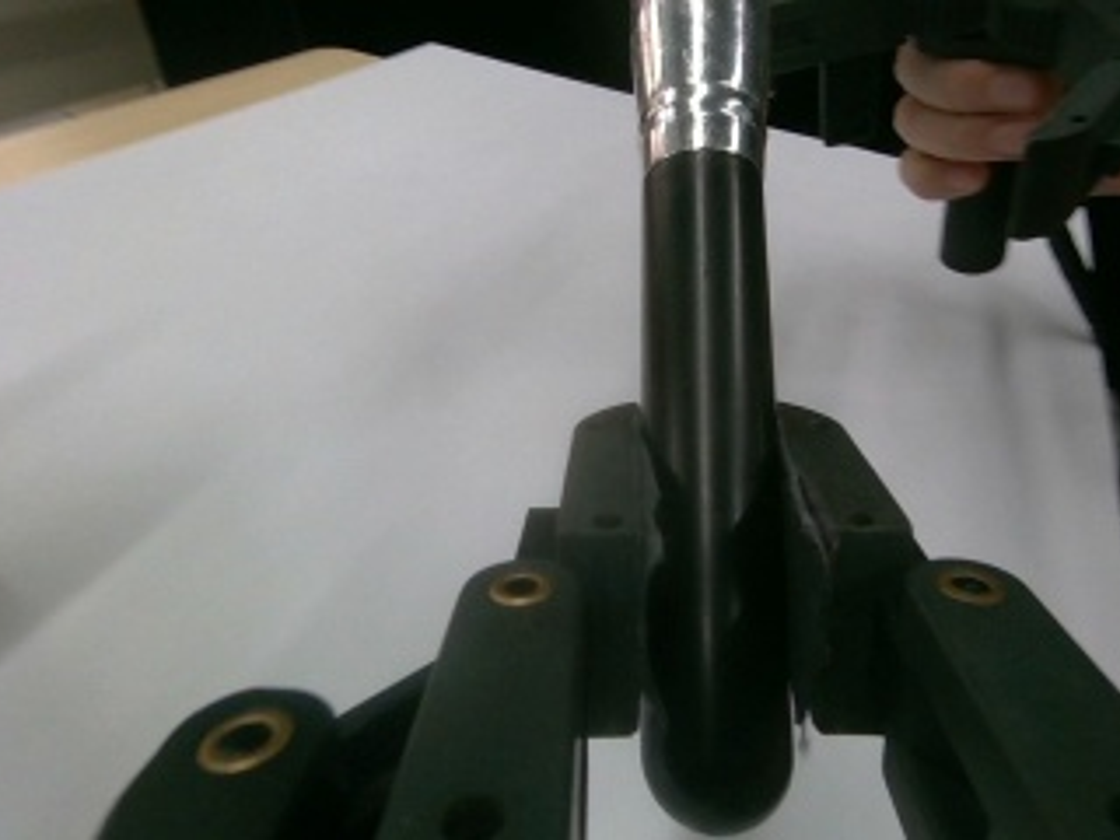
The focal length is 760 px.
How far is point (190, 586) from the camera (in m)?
0.20
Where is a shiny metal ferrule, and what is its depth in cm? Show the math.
Pixel: (698, 43)
Edges: (638, 84), (768, 84)
Span in pixels = 768 − 638 = 130 px
Physical span ≈ 1.5 cm
Depth = focal length × physical span / span in pixels = 760 × 1.5 / 130 = 8.8 cm
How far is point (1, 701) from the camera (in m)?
0.17
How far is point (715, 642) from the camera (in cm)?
8.1
